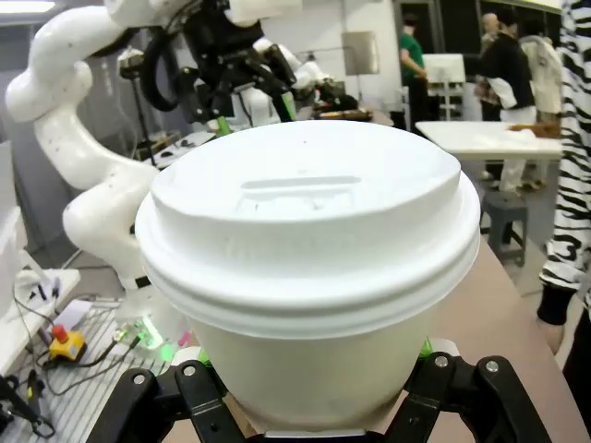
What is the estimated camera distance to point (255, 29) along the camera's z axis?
1.035ft

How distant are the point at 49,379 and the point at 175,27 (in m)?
0.86

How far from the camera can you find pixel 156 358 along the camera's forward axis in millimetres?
695

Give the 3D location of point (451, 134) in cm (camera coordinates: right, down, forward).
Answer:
(77.6, -47.3, 151.2)

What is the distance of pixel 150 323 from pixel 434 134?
149.6 centimetres

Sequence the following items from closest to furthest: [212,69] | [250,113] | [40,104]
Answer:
[212,69] → [40,104] → [250,113]

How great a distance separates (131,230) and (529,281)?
84.92 inches

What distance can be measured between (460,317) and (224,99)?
0.48 metres

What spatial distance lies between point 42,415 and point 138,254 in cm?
45.4

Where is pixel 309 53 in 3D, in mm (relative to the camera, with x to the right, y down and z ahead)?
(245, -3067, 5341)

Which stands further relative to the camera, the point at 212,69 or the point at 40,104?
the point at 40,104

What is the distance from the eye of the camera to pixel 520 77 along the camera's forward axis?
6.845 feet

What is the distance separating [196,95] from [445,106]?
185.79 inches

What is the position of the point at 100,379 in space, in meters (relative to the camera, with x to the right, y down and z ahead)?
(-0.463, 0.357, 0.643)

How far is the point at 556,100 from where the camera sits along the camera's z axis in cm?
223.9

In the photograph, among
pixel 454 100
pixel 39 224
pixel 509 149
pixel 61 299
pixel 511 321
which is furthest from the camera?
pixel 454 100

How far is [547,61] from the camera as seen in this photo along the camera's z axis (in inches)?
81.67

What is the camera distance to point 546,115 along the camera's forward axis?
2.36 m

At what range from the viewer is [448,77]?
4070 millimetres

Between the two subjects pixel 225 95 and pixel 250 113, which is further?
pixel 250 113

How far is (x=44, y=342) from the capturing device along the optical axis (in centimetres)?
69.9

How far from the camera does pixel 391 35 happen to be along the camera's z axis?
491.1 cm

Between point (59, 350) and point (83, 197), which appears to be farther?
point (59, 350)
